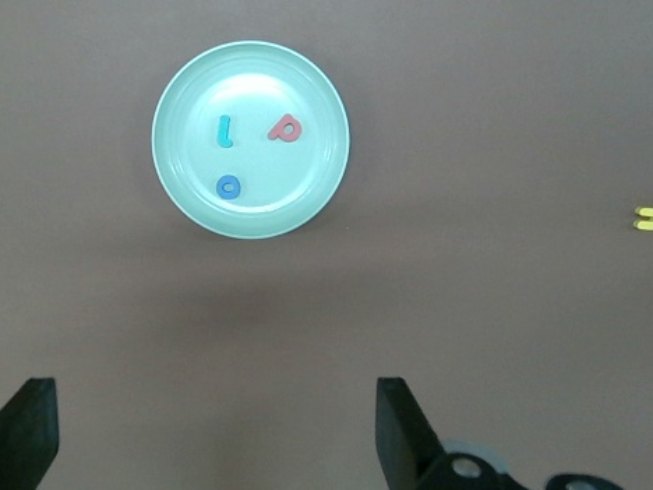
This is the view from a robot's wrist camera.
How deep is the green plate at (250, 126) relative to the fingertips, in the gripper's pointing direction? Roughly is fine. 40 cm
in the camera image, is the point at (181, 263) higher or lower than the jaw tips Higher
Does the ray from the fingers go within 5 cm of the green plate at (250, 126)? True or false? False
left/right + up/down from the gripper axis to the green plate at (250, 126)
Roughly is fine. Right 1 cm / up 9 cm
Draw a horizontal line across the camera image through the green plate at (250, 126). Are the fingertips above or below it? Below
